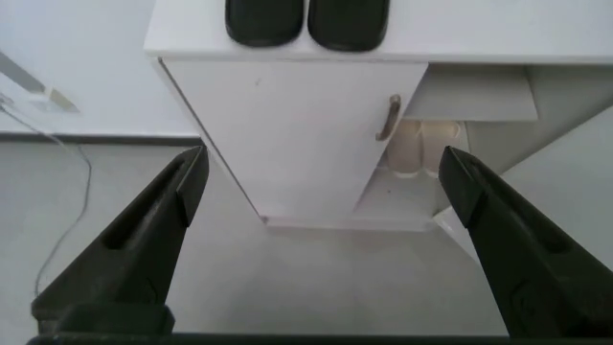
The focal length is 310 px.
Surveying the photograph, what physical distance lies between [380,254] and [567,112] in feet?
2.240

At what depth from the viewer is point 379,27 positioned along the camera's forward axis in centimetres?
26.8

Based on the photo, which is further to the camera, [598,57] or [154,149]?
[154,149]

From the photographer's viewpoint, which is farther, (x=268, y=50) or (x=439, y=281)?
(x=439, y=281)

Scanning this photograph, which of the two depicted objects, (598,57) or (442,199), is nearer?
(598,57)

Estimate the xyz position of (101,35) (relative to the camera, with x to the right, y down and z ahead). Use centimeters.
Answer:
(-43.3, -29.4, 66.7)

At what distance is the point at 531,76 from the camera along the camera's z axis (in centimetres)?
52.7

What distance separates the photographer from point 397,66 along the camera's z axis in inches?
11.35

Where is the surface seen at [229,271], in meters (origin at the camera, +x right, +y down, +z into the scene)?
(-0.234, 0.317, 0.997)

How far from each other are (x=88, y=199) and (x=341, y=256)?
88.4 cm

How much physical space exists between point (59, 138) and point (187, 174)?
4.238ft

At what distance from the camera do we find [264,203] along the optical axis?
74.4cm

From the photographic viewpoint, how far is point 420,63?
11.23 inches

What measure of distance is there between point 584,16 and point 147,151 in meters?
1.176

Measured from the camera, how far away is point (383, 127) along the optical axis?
388 millimetres

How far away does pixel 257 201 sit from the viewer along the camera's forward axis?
0.723 m

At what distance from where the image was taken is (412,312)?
0.955 metres

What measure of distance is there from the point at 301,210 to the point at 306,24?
56.8cm

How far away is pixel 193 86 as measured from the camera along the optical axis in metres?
0.315

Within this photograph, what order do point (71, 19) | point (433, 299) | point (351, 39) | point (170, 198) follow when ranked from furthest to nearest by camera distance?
point (433, 299) > point (71, 19) > point (351, 39) > point (170, 198)

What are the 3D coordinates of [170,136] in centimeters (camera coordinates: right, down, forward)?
(-45.1, -12.3, 106.8)

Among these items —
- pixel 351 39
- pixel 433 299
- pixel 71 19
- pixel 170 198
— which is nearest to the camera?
pixel 170 198

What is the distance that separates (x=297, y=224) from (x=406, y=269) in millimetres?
378
